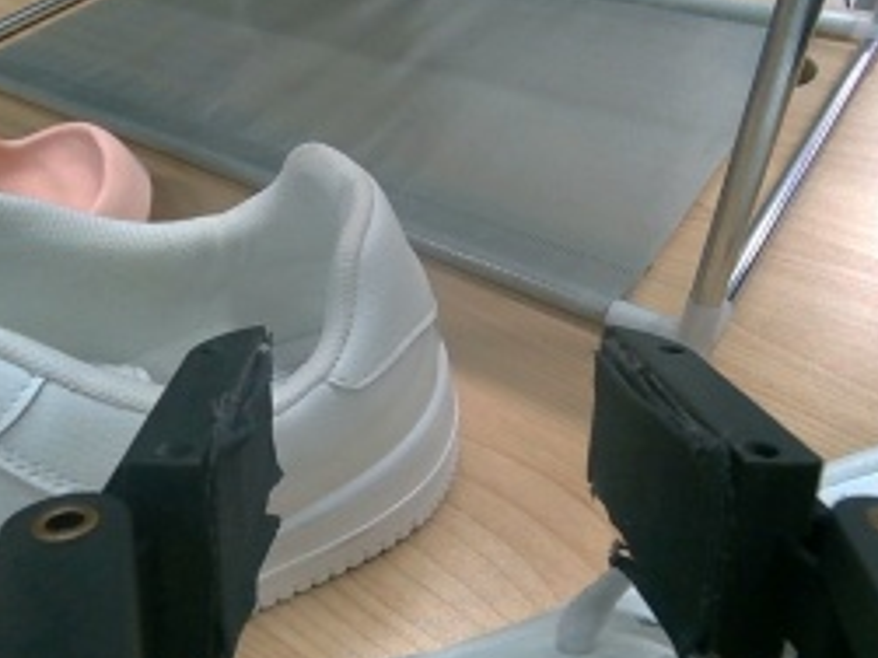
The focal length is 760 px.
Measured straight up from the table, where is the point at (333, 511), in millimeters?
32 millimeters.
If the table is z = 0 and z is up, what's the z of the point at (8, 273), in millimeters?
84 millimeters.
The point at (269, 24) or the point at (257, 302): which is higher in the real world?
The point at (257, 302).
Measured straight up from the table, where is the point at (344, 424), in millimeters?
60 millimeters.
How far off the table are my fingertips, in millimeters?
112 millimeters.
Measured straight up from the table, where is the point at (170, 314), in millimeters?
54 millimeters.
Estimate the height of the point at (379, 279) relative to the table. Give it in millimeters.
85 millimeters.
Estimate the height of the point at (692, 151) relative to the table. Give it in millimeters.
0 millimeters.
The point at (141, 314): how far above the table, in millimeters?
58 millimeters.
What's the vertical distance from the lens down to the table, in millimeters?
200 millimeters.
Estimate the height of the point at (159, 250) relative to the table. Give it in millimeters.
75 millimeters.
